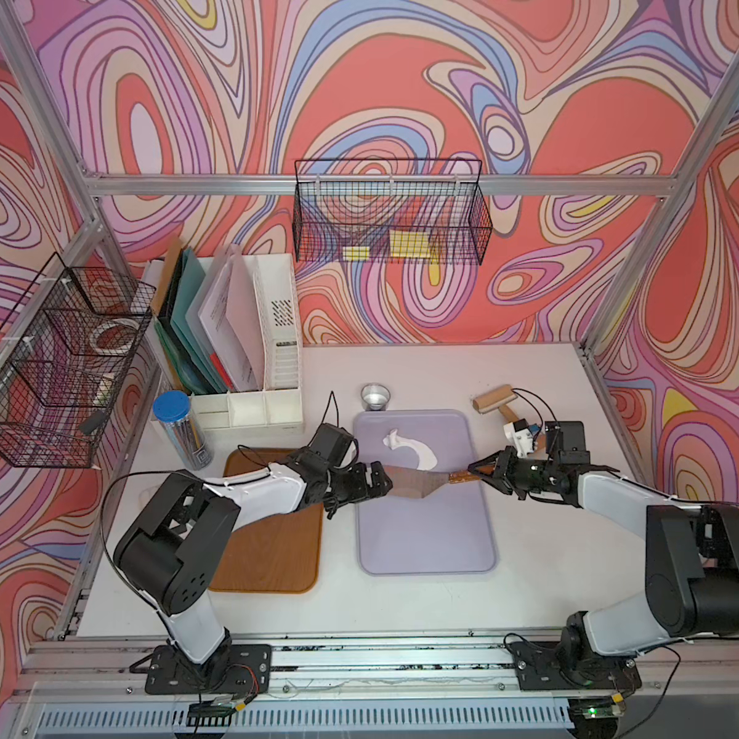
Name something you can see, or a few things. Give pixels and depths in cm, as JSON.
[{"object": "round metal cutter", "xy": [374, 395], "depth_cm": 111.2}, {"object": "white dough piece", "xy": [424, 460], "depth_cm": 99.2}, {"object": "white paper folder", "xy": [229, 317], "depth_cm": 85.9}, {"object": "green folder", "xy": [201, 377], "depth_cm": 97.4}, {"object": "white file organizer", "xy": [276, 407], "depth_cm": 105.4}, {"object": "tape roll in basket", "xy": [95, 336], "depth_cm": 87.8}]
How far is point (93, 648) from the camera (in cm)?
78.4
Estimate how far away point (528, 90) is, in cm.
81.1
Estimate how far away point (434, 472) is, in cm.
98.3
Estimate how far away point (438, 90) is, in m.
0.81
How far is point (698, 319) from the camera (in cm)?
87.2
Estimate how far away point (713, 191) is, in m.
0.84
